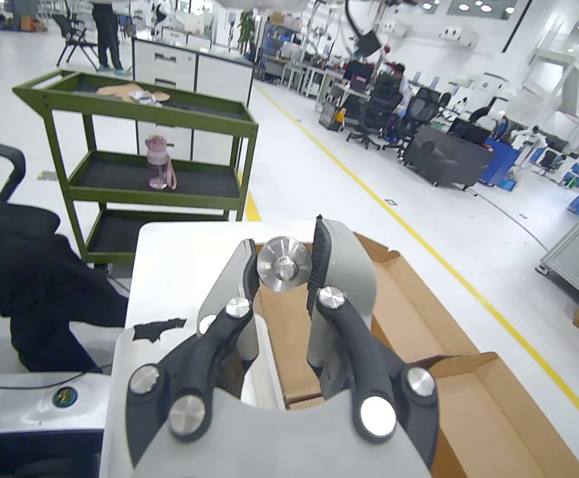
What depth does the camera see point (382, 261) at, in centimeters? The depth is 71 centimeters.
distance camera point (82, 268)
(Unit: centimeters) That's 57 centimeters.
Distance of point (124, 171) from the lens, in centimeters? It's about 108 centimeters away.
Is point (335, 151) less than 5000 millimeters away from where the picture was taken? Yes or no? yes
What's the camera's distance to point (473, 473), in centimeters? 30 centimeters, roughly.
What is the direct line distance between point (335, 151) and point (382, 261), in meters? I get 2.82 meters.
